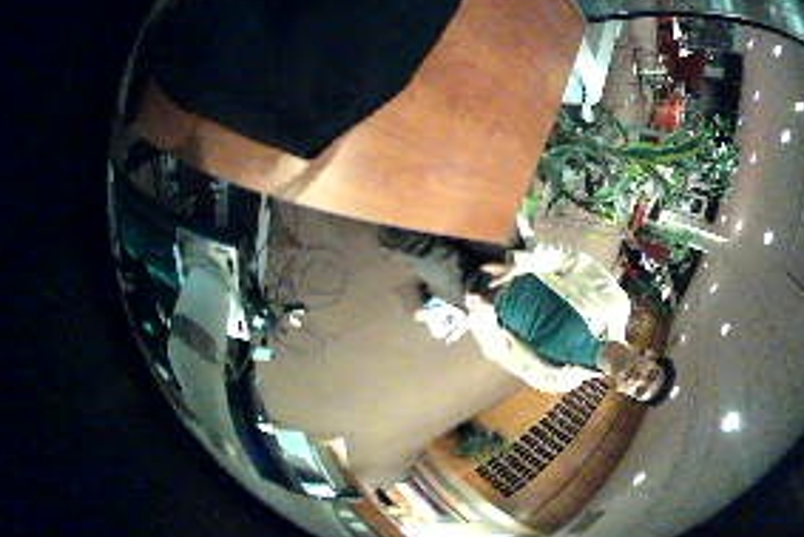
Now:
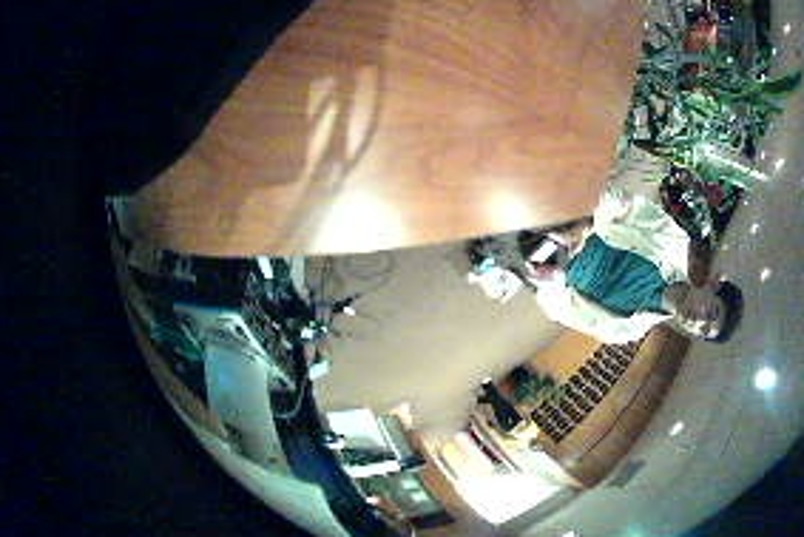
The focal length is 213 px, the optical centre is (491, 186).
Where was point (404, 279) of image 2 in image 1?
[354, 304]
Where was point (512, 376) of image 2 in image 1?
[458, 432]
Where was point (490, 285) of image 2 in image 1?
[435, 324]
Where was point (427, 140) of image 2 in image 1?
[394, 165]
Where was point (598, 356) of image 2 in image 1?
[551, 416]
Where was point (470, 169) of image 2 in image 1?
[413, 184]
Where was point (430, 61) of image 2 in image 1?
[402, 129]
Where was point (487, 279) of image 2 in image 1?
[433, 317]
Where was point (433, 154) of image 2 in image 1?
[395, 172]
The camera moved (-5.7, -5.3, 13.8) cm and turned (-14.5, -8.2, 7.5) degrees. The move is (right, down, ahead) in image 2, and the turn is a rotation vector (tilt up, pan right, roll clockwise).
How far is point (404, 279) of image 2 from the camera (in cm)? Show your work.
Same point in image 1: (354, 304)
Lens distortion: too large to triangulate
Depth ≈ 110.1 cm
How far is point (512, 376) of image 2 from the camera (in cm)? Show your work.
Same point in image 1: (458, 432)
Lens distortion: too large to triangulate
Depth ≈ 315.1 cm
